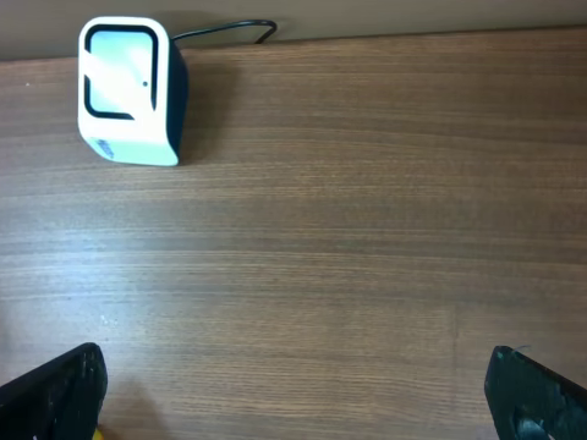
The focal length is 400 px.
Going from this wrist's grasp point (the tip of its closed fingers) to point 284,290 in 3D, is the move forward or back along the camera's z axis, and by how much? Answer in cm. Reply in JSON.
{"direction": "forward", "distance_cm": 29.1}

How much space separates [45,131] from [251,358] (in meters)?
0.343

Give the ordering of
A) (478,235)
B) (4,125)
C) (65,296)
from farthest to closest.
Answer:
(4,125) → (65,296) → (478,235)

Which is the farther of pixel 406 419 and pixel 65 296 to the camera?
pixel 65 296

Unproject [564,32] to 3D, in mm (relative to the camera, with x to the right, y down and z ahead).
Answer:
(290, -201, 417)

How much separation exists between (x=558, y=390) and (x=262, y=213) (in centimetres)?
34.6

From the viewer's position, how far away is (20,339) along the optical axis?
400mm

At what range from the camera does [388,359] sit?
363mm

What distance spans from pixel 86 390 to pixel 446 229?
1.168 ft

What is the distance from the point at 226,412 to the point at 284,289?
125mm

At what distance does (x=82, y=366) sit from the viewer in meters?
0.085

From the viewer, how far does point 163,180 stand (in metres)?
0.423

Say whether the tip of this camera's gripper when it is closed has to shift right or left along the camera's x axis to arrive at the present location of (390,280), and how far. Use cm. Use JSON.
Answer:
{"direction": "right", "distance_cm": 9.3}

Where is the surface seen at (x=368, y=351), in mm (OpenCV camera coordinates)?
(70, 122, 367)

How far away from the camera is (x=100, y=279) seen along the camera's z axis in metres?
0.405

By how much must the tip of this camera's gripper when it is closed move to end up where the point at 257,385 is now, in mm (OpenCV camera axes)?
(-34, 120, 275)

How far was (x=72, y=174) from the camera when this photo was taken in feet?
1.424

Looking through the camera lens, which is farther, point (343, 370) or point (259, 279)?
point (259, 279)

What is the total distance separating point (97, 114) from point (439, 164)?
0.337 m

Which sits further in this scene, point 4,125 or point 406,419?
point 4,125

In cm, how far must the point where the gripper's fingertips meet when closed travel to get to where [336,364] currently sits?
29.2

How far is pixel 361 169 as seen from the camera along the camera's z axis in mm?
405

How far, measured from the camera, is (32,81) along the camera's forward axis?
1.527 feet

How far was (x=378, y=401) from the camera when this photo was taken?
357 millimetres

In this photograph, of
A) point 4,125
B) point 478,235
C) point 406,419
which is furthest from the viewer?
point 4,125

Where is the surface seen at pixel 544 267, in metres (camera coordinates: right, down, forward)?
(0.236, 0.044, 0.368)

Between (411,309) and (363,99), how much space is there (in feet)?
0.727
